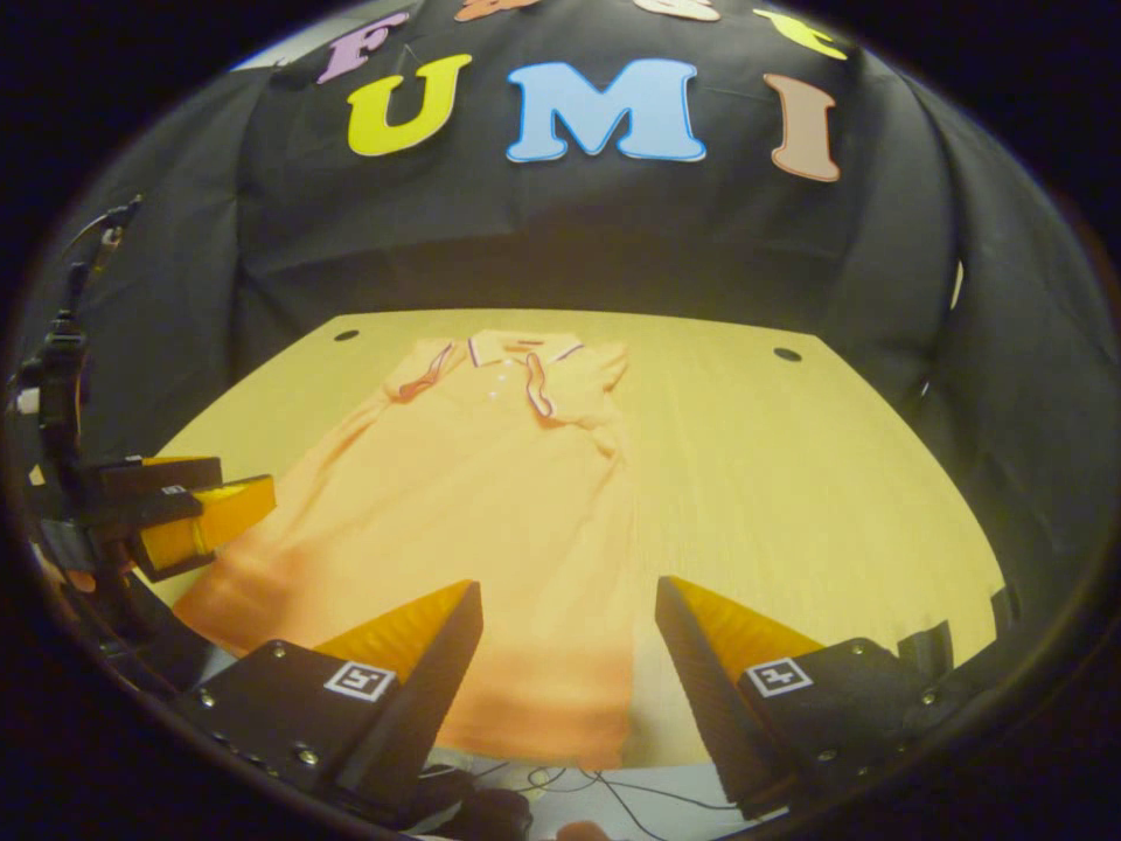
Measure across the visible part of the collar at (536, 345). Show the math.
Actual size ≈ 17.5 cm
Edges: (468, 348), (582, 344)
Apparent size = sqrt((582 - 468)^2 + (348 - 344)^2) = 114 px
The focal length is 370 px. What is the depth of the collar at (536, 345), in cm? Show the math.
Depth = focal length * actual size / apparent size = 370 * 17.5 / 114 = 56.8 cm
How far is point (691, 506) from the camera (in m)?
0.31
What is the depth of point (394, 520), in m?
0.29
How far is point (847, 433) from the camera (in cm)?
38.6
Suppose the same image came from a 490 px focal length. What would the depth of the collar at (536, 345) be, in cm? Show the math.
Depth = focal length * actual size / apparent size = 490 * 17.5 / 114 = 75.2 cm
